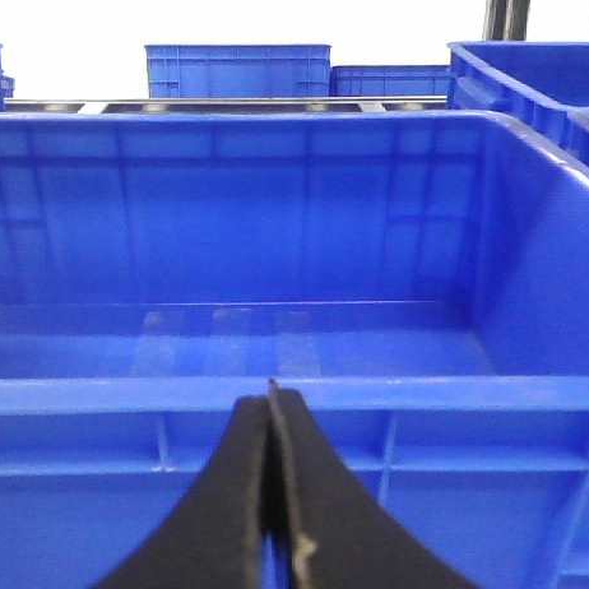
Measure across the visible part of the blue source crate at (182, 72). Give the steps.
True size ≈ 42.6 cm
Edges: (148, 71), (329, 71)
Size in pixels = 329 - 148 = 181 px
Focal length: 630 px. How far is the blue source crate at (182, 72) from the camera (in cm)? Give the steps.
Distance = focal length * true size / size in pixels = 630 * 42.6 / 181 = 148.3 cm
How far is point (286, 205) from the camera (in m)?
0.485
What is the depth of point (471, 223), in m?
0.487
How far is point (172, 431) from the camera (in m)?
0.190
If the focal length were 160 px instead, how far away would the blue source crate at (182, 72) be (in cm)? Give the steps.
Distance = focal length * true size / size in pixels = 160 * 42.6 / 181 = 37.7 cm
